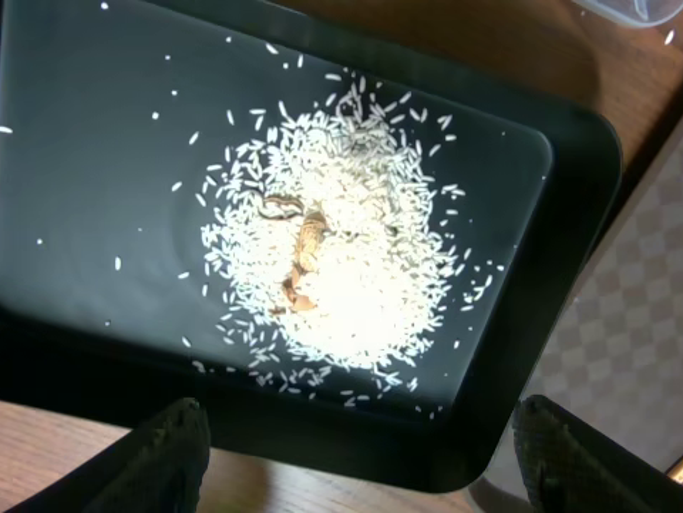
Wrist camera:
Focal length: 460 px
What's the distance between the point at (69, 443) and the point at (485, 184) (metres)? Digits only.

0.265

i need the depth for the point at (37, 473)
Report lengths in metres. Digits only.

0.268

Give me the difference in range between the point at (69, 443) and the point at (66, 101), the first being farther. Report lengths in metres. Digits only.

0.058

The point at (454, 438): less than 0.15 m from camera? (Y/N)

N.

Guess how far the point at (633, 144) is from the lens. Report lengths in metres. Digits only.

0.213

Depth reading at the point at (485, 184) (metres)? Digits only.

0.215

